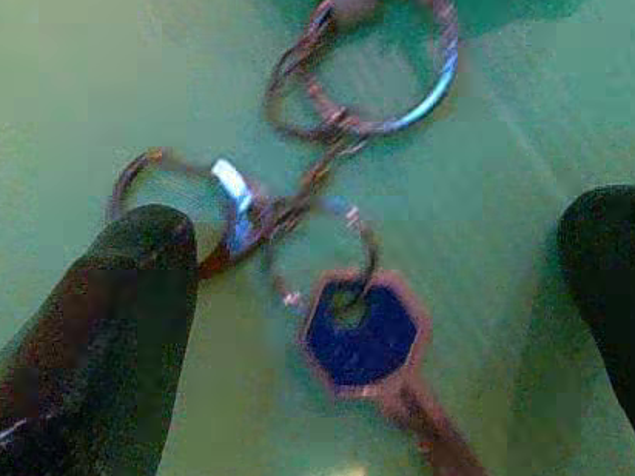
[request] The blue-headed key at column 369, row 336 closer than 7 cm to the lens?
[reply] nope
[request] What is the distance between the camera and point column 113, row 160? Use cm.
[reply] Depth: 10.4 cm.
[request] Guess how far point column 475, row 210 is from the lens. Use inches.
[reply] I'd estimate 4.0 in.
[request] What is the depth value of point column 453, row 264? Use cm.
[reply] Around 10.2 cm.
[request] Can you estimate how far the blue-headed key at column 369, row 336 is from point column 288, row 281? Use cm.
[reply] Somewhere around 1.6 cm.
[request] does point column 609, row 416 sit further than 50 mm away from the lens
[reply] yep
